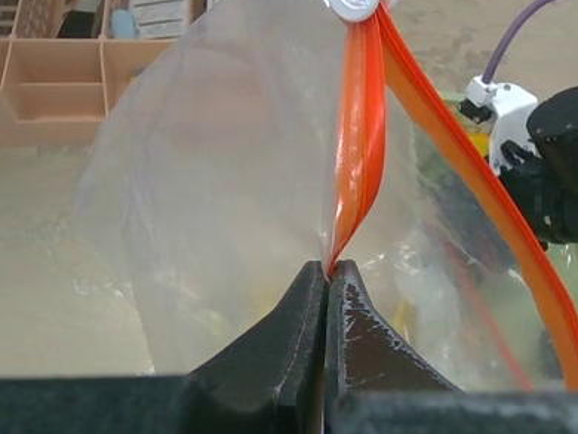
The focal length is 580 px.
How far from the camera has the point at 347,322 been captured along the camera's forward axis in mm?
99

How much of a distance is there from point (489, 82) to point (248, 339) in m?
0.426

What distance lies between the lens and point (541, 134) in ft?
1.198

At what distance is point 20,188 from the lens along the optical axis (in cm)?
59.3

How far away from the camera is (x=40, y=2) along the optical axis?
2.106ft

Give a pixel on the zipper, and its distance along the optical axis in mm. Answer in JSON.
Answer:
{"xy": [353, 110], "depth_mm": 125}

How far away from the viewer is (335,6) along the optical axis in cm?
12.4

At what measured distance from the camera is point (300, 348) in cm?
8.9

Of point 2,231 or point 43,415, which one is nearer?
point 43,415

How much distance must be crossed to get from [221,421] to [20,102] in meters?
0.599

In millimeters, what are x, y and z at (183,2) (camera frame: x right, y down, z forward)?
(-118, -241, 647)

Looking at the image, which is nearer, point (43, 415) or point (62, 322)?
point (43, 415)

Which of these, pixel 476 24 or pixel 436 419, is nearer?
pixel 436 419

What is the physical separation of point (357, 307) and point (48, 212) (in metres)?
0.534

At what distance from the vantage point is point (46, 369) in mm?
519

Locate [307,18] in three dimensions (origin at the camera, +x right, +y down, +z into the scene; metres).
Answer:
(0.005, -0.049, 0.140)

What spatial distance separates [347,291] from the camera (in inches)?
4.60

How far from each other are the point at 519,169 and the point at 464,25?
0.388 m
